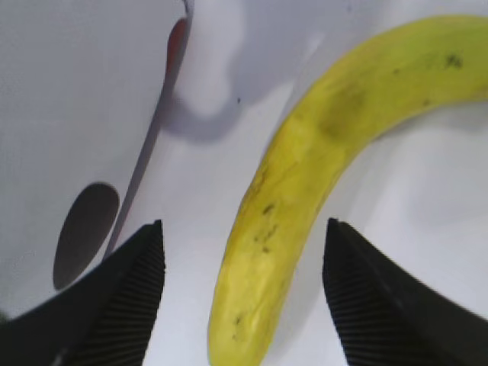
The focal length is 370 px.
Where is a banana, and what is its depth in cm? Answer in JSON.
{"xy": [305, 191], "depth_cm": 14.4}
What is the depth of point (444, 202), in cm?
16.0
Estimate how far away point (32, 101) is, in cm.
12.0
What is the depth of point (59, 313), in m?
0.072
